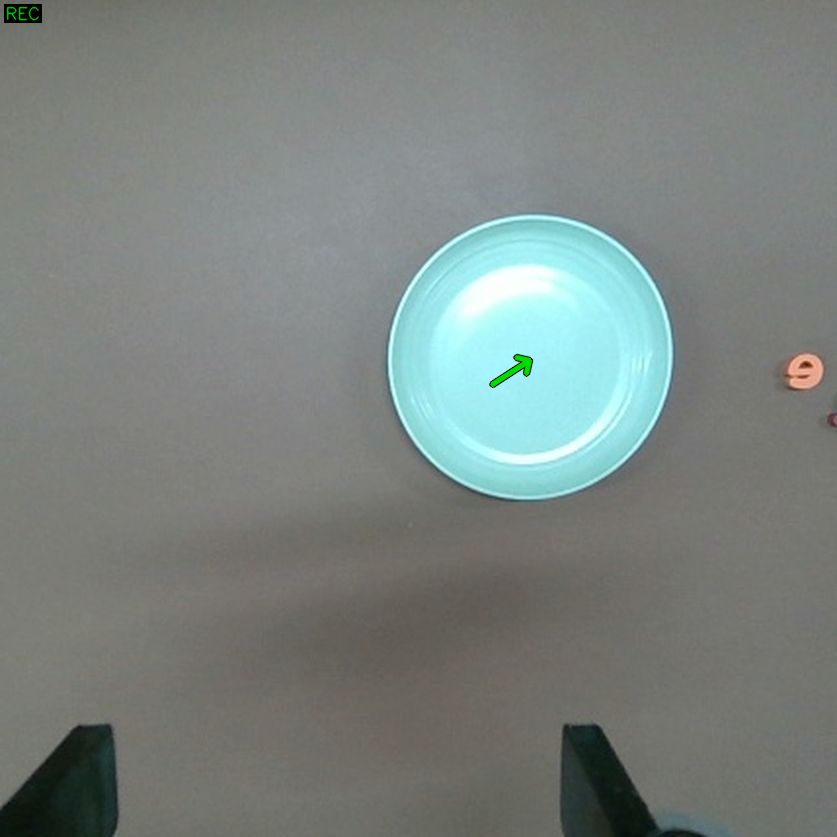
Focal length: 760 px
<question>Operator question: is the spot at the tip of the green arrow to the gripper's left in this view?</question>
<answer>No.</answer>
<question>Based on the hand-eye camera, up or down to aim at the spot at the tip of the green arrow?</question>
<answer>Up.</answer>
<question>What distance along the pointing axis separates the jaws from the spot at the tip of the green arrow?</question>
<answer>15.4 inches.</answer>
